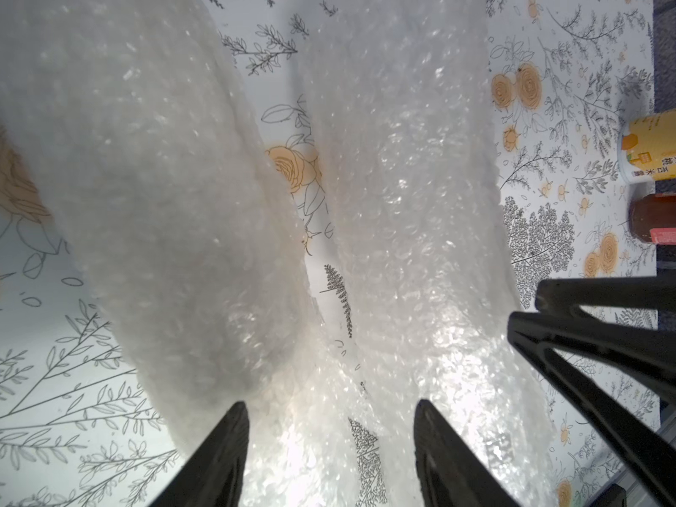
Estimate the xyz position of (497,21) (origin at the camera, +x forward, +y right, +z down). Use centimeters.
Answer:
(24.9, 13.6, -18.6)

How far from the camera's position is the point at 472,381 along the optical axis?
5.66 inches

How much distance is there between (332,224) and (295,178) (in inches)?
1.38

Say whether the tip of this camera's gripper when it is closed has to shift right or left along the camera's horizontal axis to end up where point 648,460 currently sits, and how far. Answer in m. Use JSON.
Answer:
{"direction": "right", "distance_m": 0.090}

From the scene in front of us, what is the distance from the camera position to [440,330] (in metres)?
0.14

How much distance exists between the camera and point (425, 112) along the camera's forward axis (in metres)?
0.11

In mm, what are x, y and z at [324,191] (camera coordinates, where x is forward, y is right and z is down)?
(177, -9, -36)

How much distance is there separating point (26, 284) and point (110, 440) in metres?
0.08

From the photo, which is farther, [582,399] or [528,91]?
[528,91]

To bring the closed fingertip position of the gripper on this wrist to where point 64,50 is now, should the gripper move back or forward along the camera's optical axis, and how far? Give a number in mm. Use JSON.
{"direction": "back", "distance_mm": 18}

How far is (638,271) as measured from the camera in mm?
389

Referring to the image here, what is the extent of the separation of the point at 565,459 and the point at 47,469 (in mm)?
445

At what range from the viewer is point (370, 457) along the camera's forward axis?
0.20 metres

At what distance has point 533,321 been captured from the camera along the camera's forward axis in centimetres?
11.3

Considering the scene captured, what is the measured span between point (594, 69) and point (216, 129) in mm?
425

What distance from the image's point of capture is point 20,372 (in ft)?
0.38

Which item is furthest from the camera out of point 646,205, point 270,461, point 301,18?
point 646,205

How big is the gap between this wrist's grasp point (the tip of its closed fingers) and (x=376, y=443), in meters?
0.13

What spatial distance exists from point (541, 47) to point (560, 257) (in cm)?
19.3

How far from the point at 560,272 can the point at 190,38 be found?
1.187 ft

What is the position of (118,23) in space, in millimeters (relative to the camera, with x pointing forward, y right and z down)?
(84, -68, -66)

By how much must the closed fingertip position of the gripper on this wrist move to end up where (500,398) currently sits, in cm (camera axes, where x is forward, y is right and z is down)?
(4.9, 8.4, 1.7)

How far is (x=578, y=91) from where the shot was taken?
0.31 meters

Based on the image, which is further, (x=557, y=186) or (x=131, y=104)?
(x=557, y=186)

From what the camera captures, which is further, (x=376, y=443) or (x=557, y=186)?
(x=557, y=186)

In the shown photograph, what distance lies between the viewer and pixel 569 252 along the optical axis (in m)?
0.31

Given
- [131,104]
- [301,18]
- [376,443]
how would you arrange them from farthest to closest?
[376,443]
[301,18]
[131,104]
